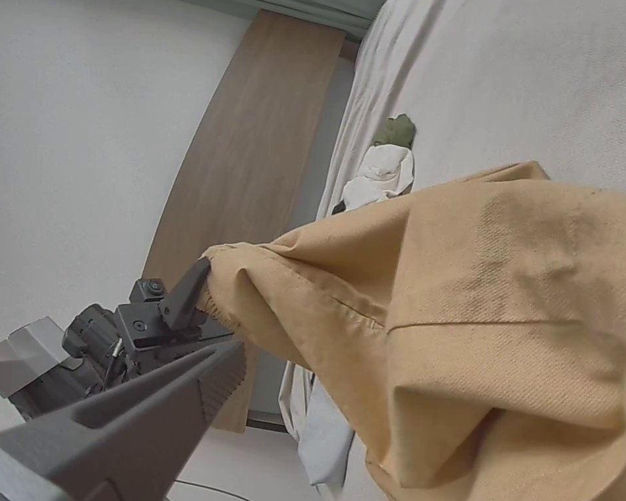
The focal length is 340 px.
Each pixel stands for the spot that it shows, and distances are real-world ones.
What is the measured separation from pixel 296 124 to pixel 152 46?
71.0 cm

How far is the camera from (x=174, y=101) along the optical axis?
3.893 ft

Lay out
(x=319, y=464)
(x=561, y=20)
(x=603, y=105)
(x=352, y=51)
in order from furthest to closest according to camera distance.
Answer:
(x=352, y=51)
(x=319, y=464)
(x=561, y=20)
(x=603, y=105)

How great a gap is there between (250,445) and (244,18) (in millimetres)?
1609

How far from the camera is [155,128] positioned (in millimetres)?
1152

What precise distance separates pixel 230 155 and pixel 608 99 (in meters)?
1.110

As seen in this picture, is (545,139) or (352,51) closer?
(545,139)

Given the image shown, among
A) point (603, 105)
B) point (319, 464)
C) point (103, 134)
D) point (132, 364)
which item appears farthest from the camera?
point (103, 134)

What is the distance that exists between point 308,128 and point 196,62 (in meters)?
0.555

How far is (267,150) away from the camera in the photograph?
3.748ft

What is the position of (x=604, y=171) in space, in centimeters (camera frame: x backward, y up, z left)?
(-14.5, 3.9, -16.5)

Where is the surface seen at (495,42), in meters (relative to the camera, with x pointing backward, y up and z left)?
(-0.275, 0.213, -0.183)

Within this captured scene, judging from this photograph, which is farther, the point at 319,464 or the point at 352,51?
the point at 352,51

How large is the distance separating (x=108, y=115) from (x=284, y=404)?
110.5 cm

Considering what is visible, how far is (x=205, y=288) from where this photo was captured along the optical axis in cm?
29.6

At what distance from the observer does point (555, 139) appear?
0.615 feet

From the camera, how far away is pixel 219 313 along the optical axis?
29.2cm

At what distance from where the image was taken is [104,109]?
112.9 centimetres

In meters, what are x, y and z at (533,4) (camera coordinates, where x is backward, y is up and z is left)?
(-0.215, 0.223, -0.195)

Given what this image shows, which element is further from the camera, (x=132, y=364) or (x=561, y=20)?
(x=132, y=364)

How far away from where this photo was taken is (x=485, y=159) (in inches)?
10.83

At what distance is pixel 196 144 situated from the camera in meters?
1.120

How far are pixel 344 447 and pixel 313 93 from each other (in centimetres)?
112.4
